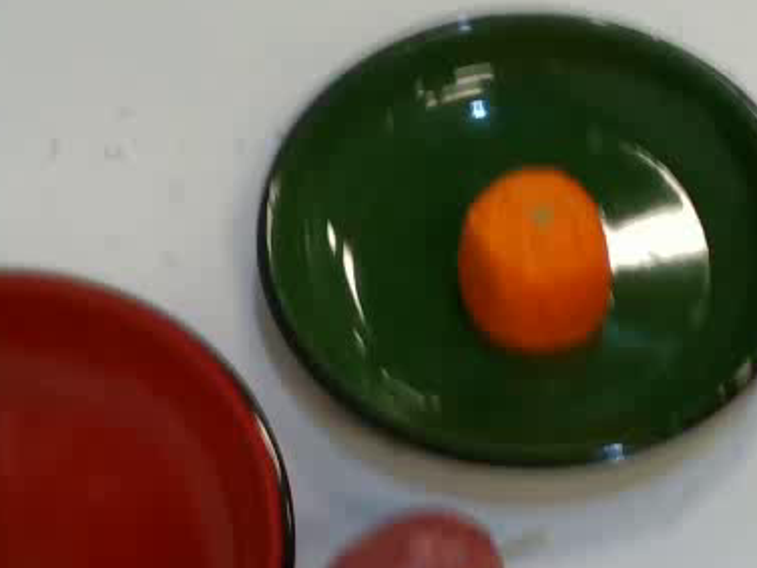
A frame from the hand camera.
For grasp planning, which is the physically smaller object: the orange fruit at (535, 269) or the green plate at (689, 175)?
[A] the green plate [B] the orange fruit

B

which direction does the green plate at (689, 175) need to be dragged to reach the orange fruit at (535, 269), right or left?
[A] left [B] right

A

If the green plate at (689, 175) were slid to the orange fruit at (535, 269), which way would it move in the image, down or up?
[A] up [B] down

B

